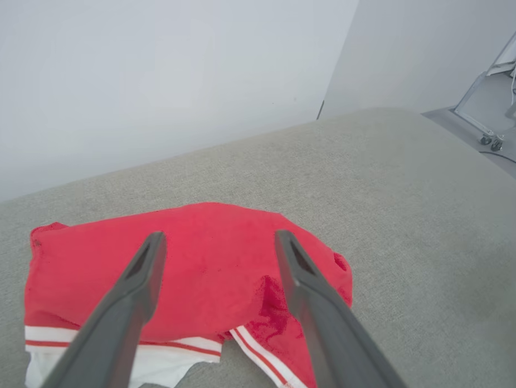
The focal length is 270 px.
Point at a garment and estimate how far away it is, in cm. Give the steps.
Position in the image: (222, 299)
Edge pixels: (185, 373), (191, 205)
Size in the image = √((191 - 185)² + (373 - 205)²) = 168 px
True size ≈ 14.6 cm
Distance = focal length × true size / size in the image = 270 × 14.6 / 168 = 23.5 cm
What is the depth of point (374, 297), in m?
0.287
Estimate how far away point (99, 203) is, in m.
0.355
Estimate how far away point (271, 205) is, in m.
0.358
